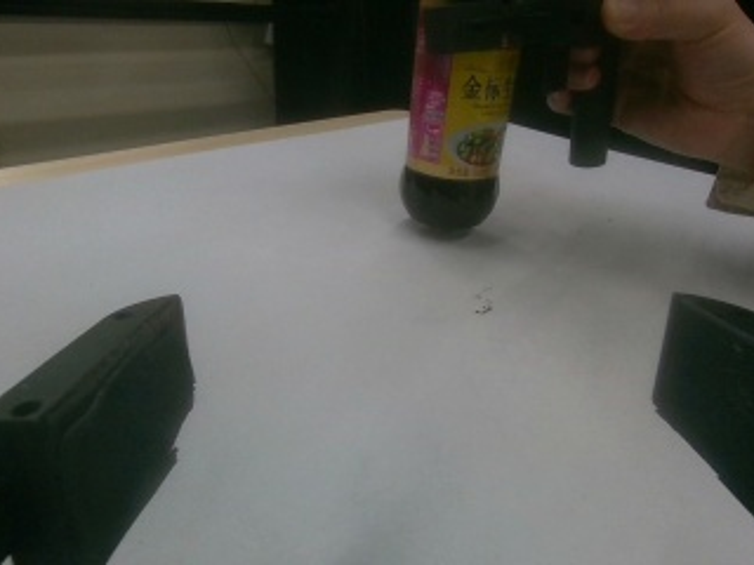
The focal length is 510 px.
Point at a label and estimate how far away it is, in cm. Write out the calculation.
Pixel: (465, 81)
Edges: (412, 98), (507, 113)
Span in pixels = √((507 − 412)² + (113 − 98)²) = 96 px
Real span ≈ 5.6 cm
Distance = focal length × real span / span in pixels = 510 × 5.6 / 96 = 29.8 cm
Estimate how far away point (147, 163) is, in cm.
41.5
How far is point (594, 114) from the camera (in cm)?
31.3
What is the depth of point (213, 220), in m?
0.342
